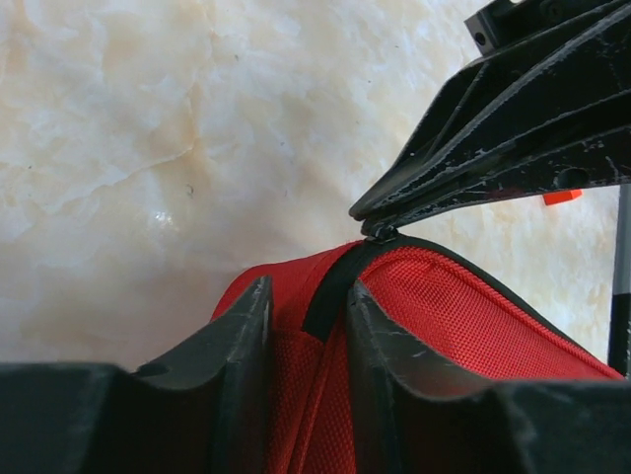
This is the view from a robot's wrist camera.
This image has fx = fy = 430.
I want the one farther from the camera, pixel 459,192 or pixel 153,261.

Pixel 153,261

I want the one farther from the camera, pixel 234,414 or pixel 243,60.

Pixel 243,60

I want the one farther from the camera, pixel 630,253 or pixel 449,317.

Pixel 630,253

